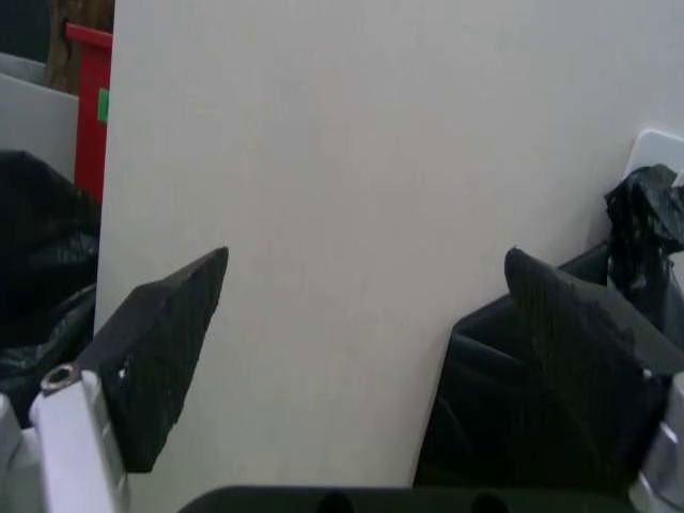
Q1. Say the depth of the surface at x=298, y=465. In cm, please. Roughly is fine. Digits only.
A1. 44

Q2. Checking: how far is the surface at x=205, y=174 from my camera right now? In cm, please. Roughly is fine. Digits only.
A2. 39

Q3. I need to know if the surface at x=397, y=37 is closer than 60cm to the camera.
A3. yes

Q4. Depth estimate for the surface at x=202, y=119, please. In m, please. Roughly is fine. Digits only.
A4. 0.38

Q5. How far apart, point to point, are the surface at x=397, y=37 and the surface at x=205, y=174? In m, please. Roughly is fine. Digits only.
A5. 0.23

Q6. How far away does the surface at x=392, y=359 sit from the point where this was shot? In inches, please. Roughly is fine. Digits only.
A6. 16

